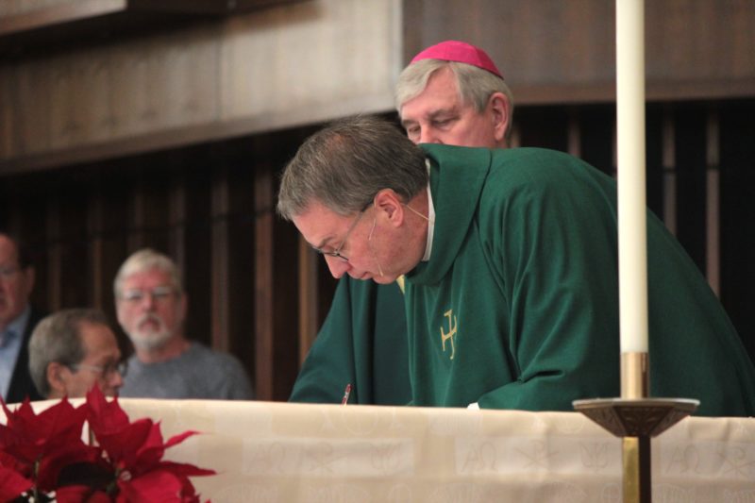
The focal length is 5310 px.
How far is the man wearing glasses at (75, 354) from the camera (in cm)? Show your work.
Opposite edges: (28, 353), (121, 353)
Physical span ≈ 16.4 cm
Span in the image = 121 - 28 = 93 px
Depth = focal length · physical span / span in the image = 5310 · 16.4 / 93 = 936.4 cm
